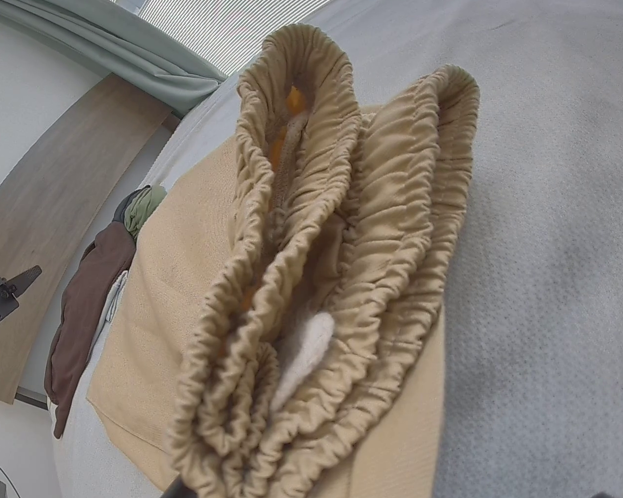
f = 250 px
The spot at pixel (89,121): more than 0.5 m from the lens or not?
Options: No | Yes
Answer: Yes
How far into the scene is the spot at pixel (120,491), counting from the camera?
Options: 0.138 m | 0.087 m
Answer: 0.087 m
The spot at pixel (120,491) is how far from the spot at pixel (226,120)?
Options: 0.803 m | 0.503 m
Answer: 0.503 m
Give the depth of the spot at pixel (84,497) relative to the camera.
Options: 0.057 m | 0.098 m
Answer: 0.098 m
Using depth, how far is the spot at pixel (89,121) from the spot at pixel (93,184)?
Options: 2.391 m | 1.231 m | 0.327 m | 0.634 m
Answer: 0.327 m
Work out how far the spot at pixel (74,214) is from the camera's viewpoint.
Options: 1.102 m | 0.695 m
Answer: 0.695 m
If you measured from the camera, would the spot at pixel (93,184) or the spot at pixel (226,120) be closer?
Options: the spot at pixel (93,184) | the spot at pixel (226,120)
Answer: the spot at pixel (226,120)
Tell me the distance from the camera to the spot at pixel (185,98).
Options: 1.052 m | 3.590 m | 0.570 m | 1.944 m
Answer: 1.052 m
